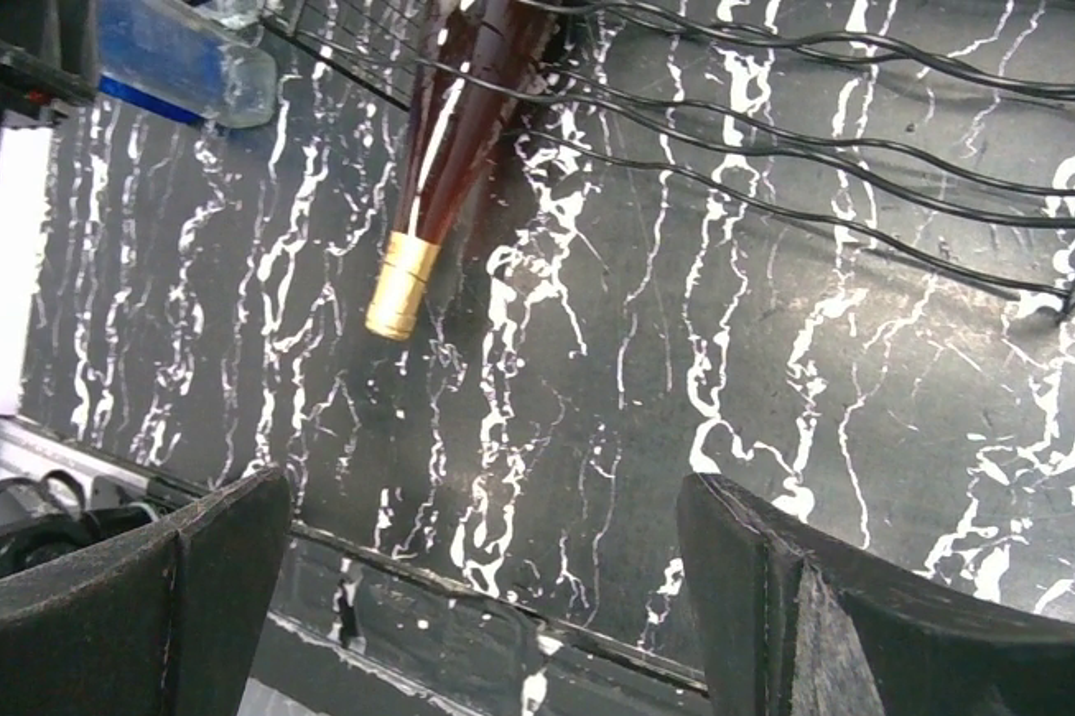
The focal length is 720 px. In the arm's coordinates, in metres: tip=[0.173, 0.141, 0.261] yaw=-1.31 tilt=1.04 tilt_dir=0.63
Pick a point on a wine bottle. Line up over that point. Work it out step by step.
Wine bottle: pixel (483, 33)
Going straight down, the gripper lands at: (758, 459)
Offset right in the picture ≈ -0.125 m
Offset up in the picture ≈ 0.232 m
Picture right, in the arm's axes = (cos(yaw), sin(yaw)) = (cos(-1.31), sin(-1.31)) = (0.258, -0.966)
Picture up, in the arm's axes = (-sin(yaw), cos(yaw)) = (0.966, 0.258)
Move = offset right × picture right + offset up × picture up = -0.125 × (0.258, -0.966) + 0.232 × (0.966, 0.258) = (0.192, 0.181) m
New position = tip + move = (0.173, 0.141) + (0.192, 0.181) = (0.365, 0.322) m
Distance to move = √(0.192² + 0.181²) = 0.264 m
Lined up before moving (within 0.02 m)? 0.264 ≥ 0.02, so no
